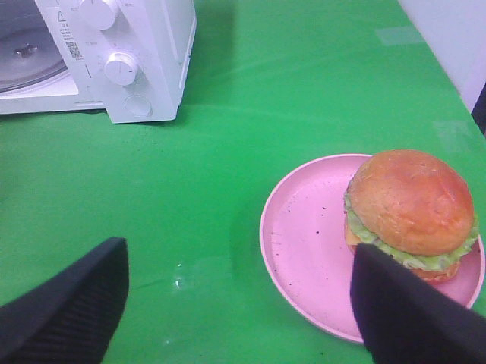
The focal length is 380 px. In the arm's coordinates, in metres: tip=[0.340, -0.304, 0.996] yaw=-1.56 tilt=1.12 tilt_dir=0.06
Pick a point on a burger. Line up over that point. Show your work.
Burger: at (410, 200)
Going straight down, the gripper lands: below the image
Offset right in the image ≈ 0.126 m
Offset up in the image ≈ 0.133 m
Image right, in the arm's axes = (cos(yaw), sin(yaw)) = (cos(-1.56), sin(-1.56)) = (0.011, -1.000)
Image up, in the arm's axes = (-sin(yaw), cos(yaw)) = (1.000, 0.011)
Move = offset right * image right + offset up * image up = 0.126 * (0.011, -1.000) + 0.133 * (1.000, 0.011) = (0.134, -0.125) m
Target = tip + move = (0.340, -0.304) + (0.134, -0.125) = (0.474, -0.429) m
Length of the move = sqrt(0.134^2 + (-0.125)^2) = 0.183 m
Lined up before moving (within 0.02 m)? 0.183 >= 0.02, so no
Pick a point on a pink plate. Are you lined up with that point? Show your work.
Pink plate: at (304, 236)
Going straight down, the gripper lands: below the image
Offset right in the image ≈ 0.048 m
Offset up in the image ≈ 0.162 m
Image right, in the arm's axes = (cos(yaw), sin(yaw)) = (cos(-1.56), sin(-1.56)) = (0.011, -1.000)
Image up, in the arm's axes = (-sin(yaw), cos(yaw)) = (1.000, 0.011)
Move = offset right * image right + offset up * image up = 0.048 * (0.011, -1.000) + 0.162 * (1.000, 0.011) = (0.163, -0.046) m
Target = tip + move = (0.340, -0.304) + (0.163, -0.046) = (0.503, -0.350) m
Length of the move = sqrt(0.163^2 + (-0.046)^2) = 0.169 m
Lined up (within 0.02 m)? 0.169 >= 0.02, so no
